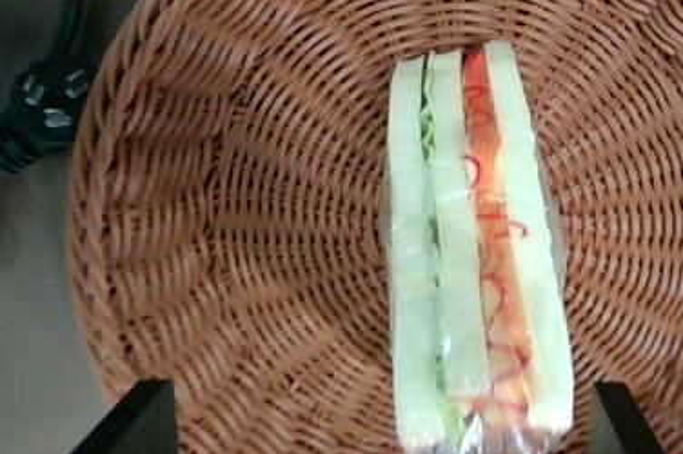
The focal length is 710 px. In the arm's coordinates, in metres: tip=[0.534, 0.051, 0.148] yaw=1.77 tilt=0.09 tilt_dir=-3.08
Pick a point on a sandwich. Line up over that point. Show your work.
Sandwich: at (469, 266)
Spot straight below the gripper: (395, 343)
Offset right in the picture ~ 0.022 m
Offset up in the picture ~ 0.018 m
Picture right, in the arm's axes = (cos(yaw), sin(yaw)) = (cos(1.77), sin(1.77)) = (-0.198, 0.980)
Picture up, in the arm's axes = (-sin(yaw), cos(yaw)) = (-0.980, -0.198)
Move = offset right * picture right + offset up * picture up = 0.022 * (-0.198, 0.980) + 0.018 * (-0.980, -0.198) = (-0.022, 0.018) m
New position = tip + move = (0.534, 0.051) + (-0.022, 0.018) = (0.512, 0.069) m
Distance to move = sqrt((-0.022)**2 + 0.018**2) = 0.028 m
Lined up already (within 0.02 m)? 0.028 >= 0.02, so no
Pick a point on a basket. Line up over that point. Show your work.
Basket: at (218, 266)
Spot straight below the gripper: (395, 343)
Offset right in the picture ~ -0.078 m
Offset up in the picture ~ 0.001 m
Picture right, in the arm's axes = (cos(yaw), sin(yaw)) = (cos(1.77), sin(1.77)) = (-0.198, 0.980)
Picture up, in the arm's axes = (-sin(yaw), cos(yaw)) = (-0.980, -0.198)
Move = offset right * picture right + offset up * picture up = -0.078 * (-0.198, 0.980) + 0.001 * (-0.980, -0.198) = (0.014, -0.077) m
New position = tip + move = (0.534, 0.051) + (0.014, -0.077) = (0.548, -0.026) m
Distance to move = sqrt(0.014**2 + (-0.077)**2) = 0.078 m
Lined up already (within 0.02 m)? 0.078 >= 0.02, so no
